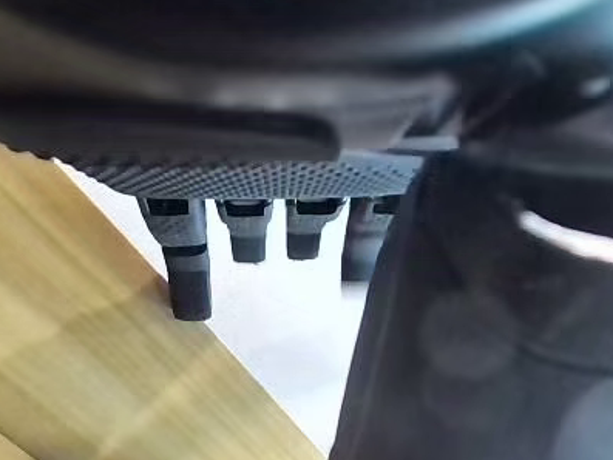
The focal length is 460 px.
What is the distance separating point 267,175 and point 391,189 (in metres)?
0.020

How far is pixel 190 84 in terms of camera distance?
52 mm

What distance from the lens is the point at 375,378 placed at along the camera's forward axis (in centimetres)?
6.0

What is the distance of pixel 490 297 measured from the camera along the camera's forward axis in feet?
0.174

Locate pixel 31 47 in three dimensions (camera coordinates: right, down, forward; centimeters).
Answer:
(-2.9, -1.9, 4.9)

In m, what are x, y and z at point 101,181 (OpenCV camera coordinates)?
(-0.034, -0.008, 0.075)

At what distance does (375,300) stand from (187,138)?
0.033 metres

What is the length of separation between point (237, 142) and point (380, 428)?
4.2 centimetres

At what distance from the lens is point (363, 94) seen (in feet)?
0.175

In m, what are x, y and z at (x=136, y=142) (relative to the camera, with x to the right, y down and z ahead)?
(-0.022, -0.011, 0.061)

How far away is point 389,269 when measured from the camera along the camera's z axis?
62mm

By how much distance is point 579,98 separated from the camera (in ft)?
0.170

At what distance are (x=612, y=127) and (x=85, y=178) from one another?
128 millimetres

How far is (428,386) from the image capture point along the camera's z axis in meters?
0.056

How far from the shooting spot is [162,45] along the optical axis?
0.049 meters

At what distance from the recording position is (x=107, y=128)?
0.190 feet

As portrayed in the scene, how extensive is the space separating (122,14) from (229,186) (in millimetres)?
34

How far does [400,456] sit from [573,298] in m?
0.029
